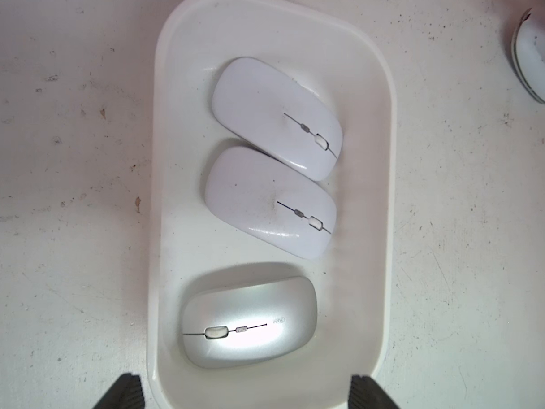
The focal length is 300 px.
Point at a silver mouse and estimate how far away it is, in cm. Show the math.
Location: (248, 321)
Opposite edges: (181, 336), (317, 311)
Span in pixels = √((317 − 181)² + (336 − 311)²) = 138 px
Physical span ≈ 10.7 cm
Depth = focal length × physical span ÷ span in pixels = 300 × 10.7 ÷ 138 = 23.3 cm
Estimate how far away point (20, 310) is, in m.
0.196
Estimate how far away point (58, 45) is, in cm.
20.1
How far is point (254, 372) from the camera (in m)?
0.232
